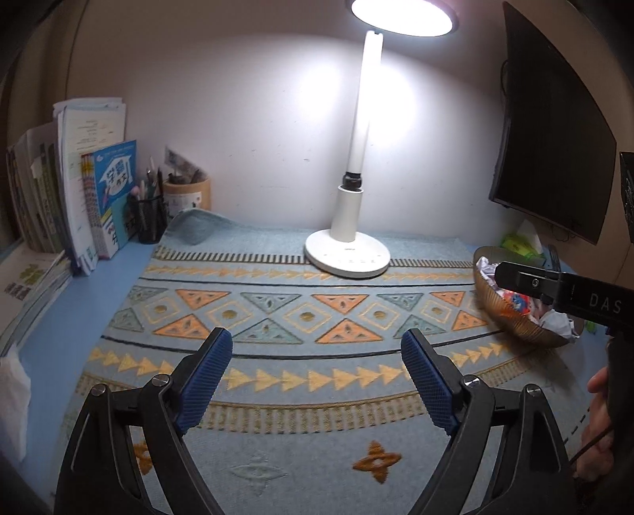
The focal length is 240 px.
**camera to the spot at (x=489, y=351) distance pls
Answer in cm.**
25.9 centimetres

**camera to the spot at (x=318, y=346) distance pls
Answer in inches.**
10.3 inches

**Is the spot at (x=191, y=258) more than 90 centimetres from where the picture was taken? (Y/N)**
N

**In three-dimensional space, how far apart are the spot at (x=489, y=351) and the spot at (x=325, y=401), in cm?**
24.0 centimetres

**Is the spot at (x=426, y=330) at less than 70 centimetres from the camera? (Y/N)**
Y

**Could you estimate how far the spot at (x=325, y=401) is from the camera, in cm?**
20.2 centimetres

